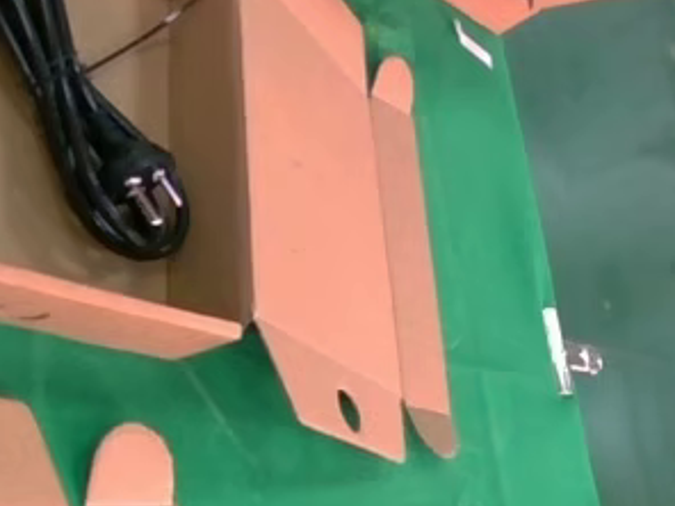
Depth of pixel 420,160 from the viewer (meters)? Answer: 0.673 m.
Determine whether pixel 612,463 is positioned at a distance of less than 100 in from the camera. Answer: Yes.
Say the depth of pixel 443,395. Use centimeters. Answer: 58.0 cm.
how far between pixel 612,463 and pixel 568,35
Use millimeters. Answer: 1527 mm.
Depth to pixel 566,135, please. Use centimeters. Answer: 263.4 cm.
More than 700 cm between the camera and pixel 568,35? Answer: No.
